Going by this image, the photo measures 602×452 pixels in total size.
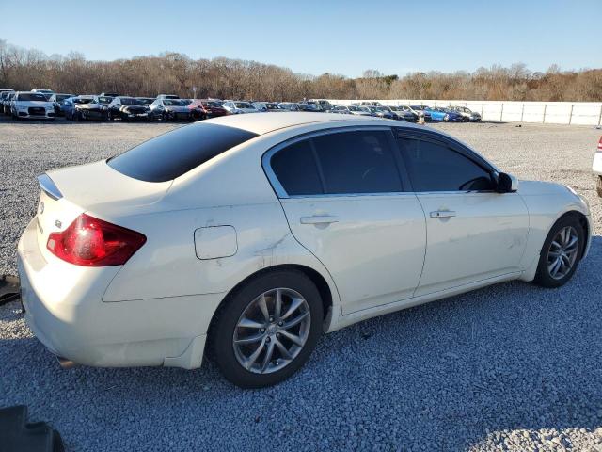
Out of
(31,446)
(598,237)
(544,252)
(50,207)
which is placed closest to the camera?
(31,446)

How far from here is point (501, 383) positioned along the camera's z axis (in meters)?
3.06

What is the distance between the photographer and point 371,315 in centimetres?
333

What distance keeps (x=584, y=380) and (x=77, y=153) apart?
14159 millimetres

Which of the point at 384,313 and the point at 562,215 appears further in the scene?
the point at 562,215

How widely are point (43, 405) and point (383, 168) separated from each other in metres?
2.57

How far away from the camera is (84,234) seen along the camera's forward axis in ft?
7.85

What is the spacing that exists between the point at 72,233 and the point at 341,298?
1.63m

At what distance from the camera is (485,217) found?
12.3 feet

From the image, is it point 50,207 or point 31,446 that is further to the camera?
point 50,207

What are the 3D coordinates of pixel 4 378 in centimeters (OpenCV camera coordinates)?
(-180, 92, 291)

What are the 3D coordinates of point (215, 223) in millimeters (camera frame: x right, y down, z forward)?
(-457, -13, 2576)

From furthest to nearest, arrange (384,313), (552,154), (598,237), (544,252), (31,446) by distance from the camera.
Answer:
1. (552,154)
2. (598,237)
3. (544,252)
4. (384,313)
5. (31,446)

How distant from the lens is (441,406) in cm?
282

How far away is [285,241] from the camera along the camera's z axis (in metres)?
2.76

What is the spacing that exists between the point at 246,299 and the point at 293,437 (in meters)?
0.77

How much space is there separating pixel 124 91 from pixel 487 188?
82191 millimetres

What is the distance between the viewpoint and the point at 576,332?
3773mm

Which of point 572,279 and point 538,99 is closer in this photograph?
point 572,279

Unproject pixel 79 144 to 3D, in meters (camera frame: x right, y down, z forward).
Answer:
(-7.89, -2.90, 17.08)

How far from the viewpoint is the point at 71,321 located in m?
2.36

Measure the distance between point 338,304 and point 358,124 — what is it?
127 cm

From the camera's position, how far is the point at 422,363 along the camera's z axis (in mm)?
3266
